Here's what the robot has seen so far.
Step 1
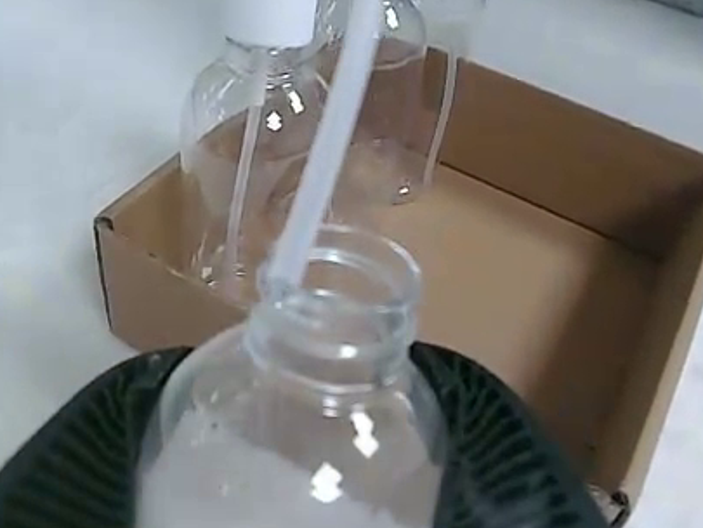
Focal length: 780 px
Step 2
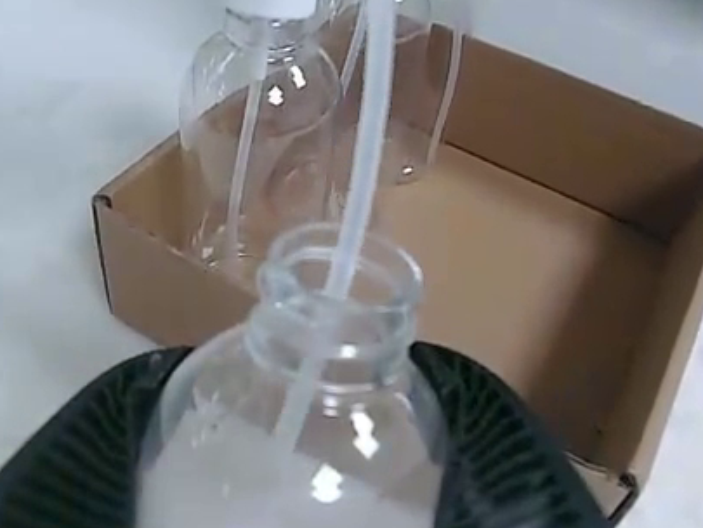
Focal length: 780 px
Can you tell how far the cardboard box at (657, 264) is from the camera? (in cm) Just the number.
32.2
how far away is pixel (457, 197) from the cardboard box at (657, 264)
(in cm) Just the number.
8.4
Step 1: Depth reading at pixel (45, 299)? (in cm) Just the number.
27.2
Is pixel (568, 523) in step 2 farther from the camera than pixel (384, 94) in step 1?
No.
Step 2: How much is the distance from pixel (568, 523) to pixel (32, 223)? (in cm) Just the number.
24.6
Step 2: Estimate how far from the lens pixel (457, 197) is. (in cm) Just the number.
33.4
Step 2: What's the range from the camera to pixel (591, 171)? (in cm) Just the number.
32.0
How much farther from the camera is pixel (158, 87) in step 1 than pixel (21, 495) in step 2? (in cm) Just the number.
28.6
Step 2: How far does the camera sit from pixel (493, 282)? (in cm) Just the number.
30.6
